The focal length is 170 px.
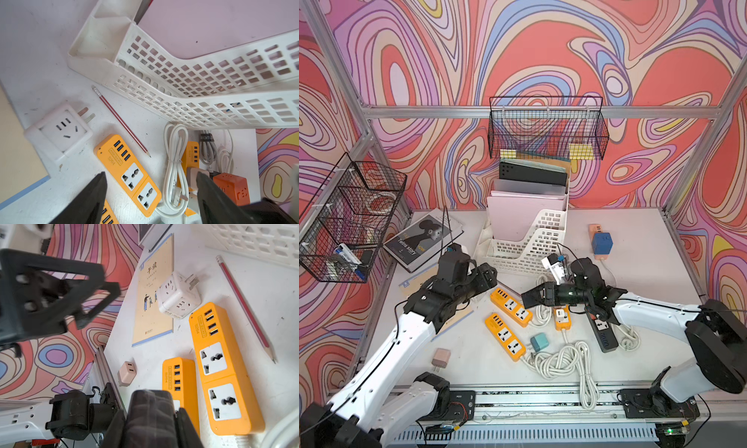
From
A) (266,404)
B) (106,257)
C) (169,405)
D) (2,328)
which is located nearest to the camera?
(169,405)

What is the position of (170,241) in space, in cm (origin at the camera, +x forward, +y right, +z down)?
(43.1, 5.5, -23.8)

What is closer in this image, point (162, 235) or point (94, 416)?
point (94, 416)

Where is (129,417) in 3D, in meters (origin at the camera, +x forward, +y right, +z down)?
(0.082, -0.010, 0.036)

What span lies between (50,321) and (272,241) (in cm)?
23.0

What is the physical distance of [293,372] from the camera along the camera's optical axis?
174 mm

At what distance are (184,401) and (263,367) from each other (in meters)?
0.11

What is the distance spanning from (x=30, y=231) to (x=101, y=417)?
0.38m

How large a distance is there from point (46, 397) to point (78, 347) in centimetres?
23.3

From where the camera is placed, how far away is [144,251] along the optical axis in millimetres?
559

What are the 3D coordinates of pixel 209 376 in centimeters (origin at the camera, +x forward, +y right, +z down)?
(22.2, 7.9, 4.9)

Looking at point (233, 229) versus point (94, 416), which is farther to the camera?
point (94, 416)

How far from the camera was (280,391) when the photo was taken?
0.18 meters

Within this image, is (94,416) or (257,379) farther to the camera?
(94,416)

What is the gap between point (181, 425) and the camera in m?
0.08

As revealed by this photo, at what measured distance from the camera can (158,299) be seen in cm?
31.1

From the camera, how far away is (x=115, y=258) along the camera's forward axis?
599 mm

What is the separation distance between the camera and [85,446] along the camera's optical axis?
54.9 centimetres

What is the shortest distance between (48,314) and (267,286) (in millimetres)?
258

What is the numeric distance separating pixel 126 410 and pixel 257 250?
39.3 cm

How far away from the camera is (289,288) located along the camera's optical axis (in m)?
0.19

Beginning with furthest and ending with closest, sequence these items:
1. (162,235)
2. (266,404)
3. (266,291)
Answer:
(162,235) → (266,291) → (266,404)

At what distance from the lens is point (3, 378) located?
589mm
